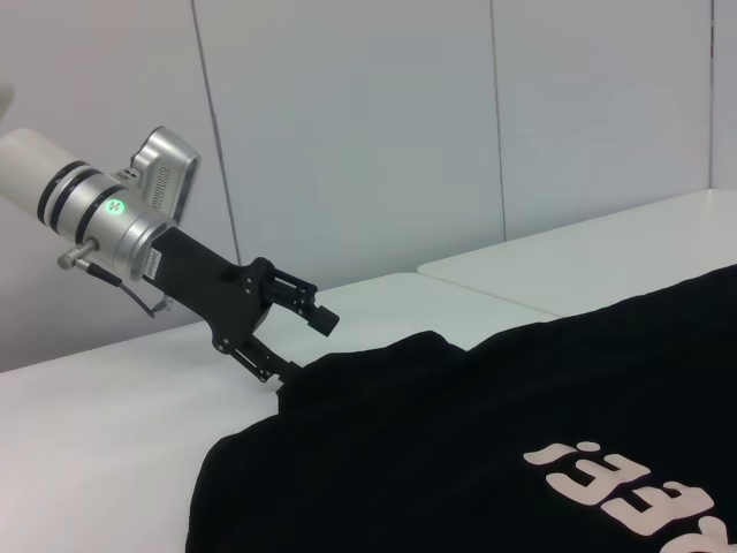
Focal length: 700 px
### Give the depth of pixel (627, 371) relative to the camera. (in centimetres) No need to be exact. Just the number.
54

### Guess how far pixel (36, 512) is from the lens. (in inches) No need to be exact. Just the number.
18

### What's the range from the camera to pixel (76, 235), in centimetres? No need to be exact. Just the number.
54

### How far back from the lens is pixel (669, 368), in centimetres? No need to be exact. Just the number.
54

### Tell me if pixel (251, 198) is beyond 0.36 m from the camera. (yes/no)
Yes.

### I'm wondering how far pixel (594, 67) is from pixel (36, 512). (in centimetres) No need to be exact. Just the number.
90

